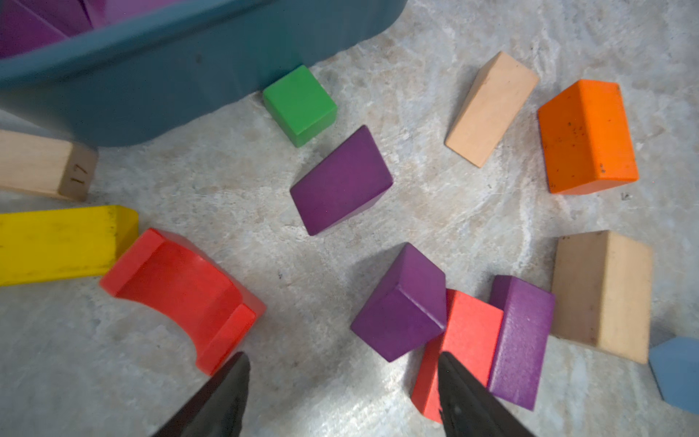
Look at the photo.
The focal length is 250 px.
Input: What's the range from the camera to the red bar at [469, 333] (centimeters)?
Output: I'd estimate 12.7 centimeters.
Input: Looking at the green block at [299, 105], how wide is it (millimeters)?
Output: Just about 31 millimeters.
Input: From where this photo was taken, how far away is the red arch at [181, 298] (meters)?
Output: Somewhere near 0.111 meters.
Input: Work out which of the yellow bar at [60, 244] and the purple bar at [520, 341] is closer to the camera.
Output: It looks like the yellow bar is nearer.
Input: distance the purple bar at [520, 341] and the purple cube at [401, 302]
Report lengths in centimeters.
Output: Somewhere around 7.4 centimeters.
